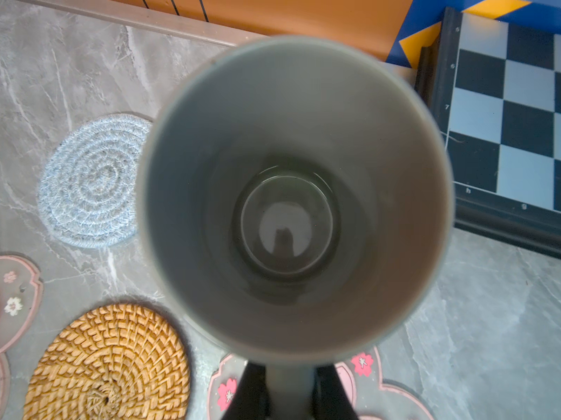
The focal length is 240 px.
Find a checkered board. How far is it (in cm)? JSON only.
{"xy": [541, 119], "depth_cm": 17.0}
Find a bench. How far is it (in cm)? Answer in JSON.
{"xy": [508, 327], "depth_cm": 17.0}
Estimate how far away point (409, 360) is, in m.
0.165
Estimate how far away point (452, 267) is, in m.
0.180
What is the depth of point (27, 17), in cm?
24.1
